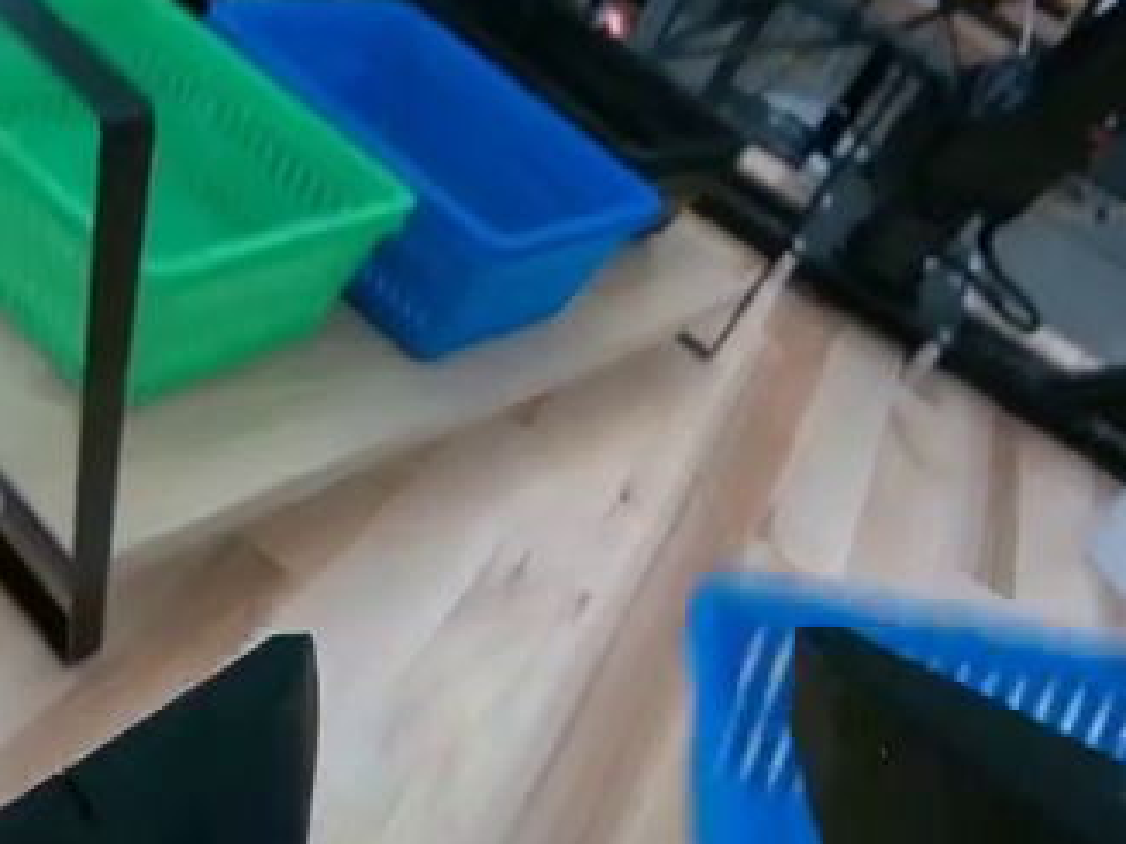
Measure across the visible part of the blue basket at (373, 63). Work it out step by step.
Physical size ≈ 16.9 cm
Edge pixels: (211, 19), (569, 300)
Size in pixels = √((569 - 211)² + (300 - 19)²) = 455 px
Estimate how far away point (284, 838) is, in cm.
9.1
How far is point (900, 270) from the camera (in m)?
0.722
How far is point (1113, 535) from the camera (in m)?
0.617
